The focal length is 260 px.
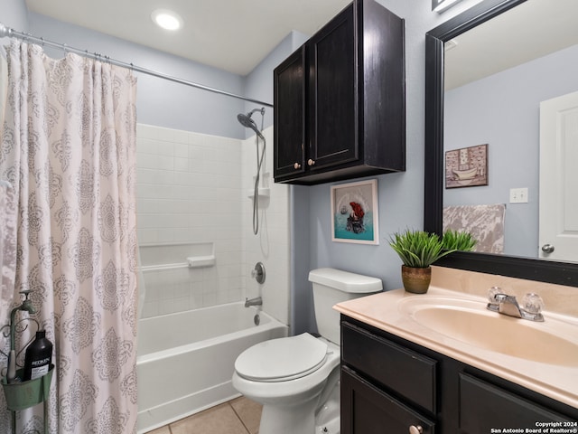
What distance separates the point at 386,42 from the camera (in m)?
1.21

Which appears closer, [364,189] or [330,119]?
[330,119]

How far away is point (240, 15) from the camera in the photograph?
179 cm

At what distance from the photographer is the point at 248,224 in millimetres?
2551

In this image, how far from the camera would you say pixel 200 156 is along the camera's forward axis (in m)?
2.41

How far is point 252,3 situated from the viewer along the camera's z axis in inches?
65.8

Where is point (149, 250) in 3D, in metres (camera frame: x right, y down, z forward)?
(-1.18, 0.28, 2.20)

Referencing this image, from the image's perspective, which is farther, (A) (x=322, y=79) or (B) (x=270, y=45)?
(B) (x=270, y=45)

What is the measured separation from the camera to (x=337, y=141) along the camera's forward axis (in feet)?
4.07

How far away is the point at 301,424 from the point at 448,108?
5.45 ft

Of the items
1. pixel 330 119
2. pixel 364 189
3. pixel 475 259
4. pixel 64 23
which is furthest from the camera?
pixel 64 23

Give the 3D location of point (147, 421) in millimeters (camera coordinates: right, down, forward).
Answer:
(-827, 1197, 1521)

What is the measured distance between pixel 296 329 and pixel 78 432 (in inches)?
50.3

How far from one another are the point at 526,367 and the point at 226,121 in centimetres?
262

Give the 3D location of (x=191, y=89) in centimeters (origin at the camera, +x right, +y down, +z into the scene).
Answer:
(-89, -117, 238)

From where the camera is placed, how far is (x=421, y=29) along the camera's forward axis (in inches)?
48.3

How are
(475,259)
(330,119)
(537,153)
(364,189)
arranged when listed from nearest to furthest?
(537,153)
(475,259)
(330,119)
(364,189)

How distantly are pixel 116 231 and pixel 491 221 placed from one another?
168 centimetres

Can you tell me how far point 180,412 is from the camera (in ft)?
5.29

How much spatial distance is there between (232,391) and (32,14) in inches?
116

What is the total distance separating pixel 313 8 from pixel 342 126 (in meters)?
1.07

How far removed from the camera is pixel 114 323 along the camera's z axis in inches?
51.1

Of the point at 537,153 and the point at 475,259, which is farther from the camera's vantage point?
the point at 475,259
